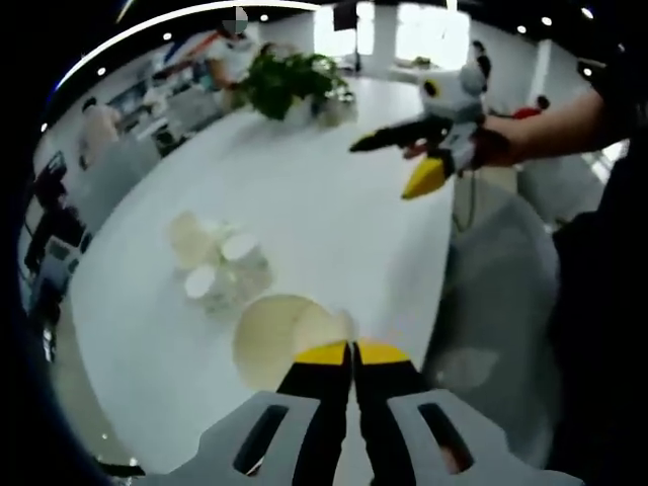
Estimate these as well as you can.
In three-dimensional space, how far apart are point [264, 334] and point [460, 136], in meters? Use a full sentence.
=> The distance of point [264, 334] from point [460, 136] is about 0.247 metres.
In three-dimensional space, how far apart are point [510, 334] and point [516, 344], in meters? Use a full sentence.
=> The distance of point [510, 334] from point [516, 344] is about 0.017 metres.
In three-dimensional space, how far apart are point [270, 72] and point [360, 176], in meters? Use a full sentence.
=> The distance of point [270, 72] from point [360, 176] is about 0.457 metres.
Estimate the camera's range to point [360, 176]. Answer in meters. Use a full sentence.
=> The camera's distance to point [360, 176] comes out to 0.481 metres.
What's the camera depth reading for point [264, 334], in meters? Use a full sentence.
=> From the viewpoint of this photo, point [264, 334] is 0.099 metres away.
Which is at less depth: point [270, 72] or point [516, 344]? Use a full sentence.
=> Of the two, point [270, 72] and point [516, 344], the one nearest the camera is point [516, 344].
